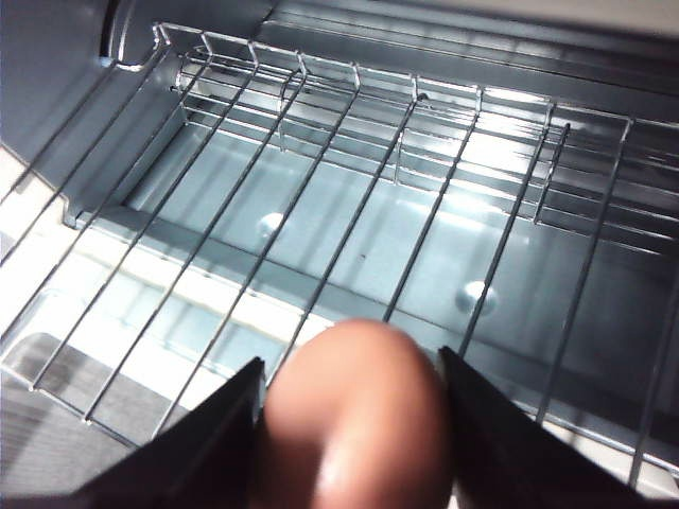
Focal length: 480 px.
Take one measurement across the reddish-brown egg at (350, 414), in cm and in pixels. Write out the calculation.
True size: about 3.6 cm
Endpoints: (263, 414), (448, 414)
Size in pixels = 448 - 263 = 185 px
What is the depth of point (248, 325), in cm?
20.3
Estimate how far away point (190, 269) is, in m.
0.214
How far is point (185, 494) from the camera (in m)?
0.072
